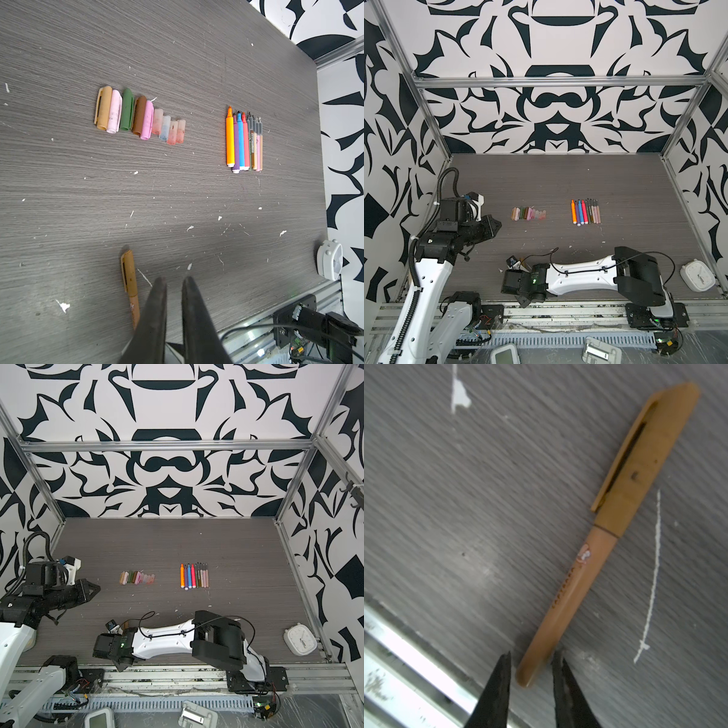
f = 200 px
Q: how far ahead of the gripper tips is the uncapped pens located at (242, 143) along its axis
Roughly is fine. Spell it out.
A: Three hundred fifty-eight millimetres
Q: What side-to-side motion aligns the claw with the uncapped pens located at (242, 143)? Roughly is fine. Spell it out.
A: Right one hundred fifty-four millimetres
